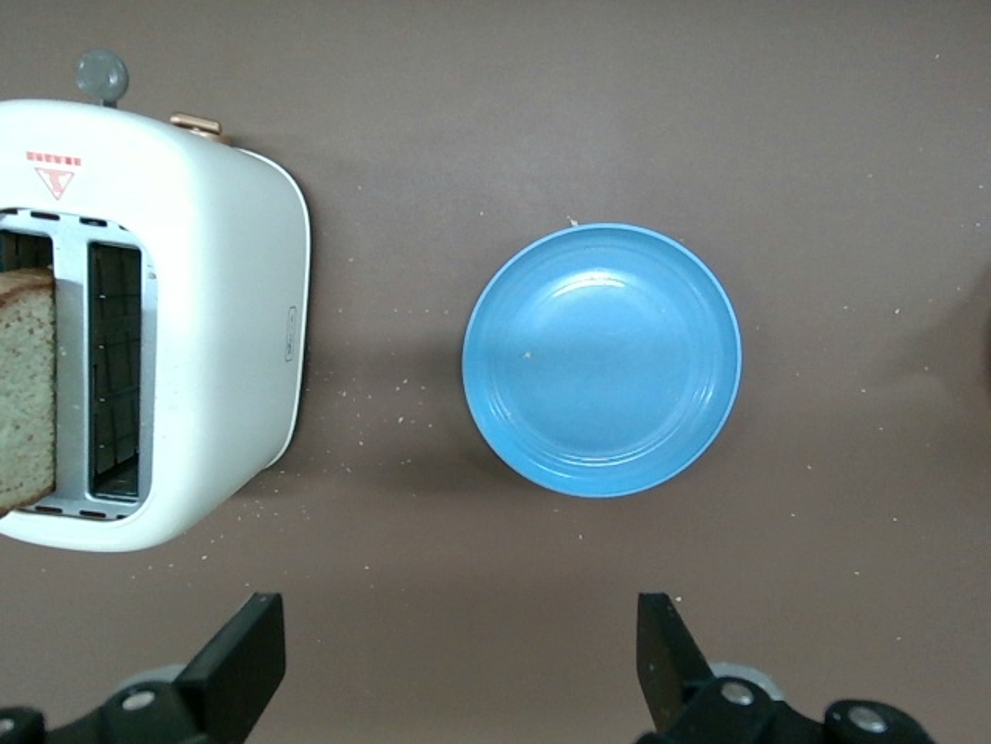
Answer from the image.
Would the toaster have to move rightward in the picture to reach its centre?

yes

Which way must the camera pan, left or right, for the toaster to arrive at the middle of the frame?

left

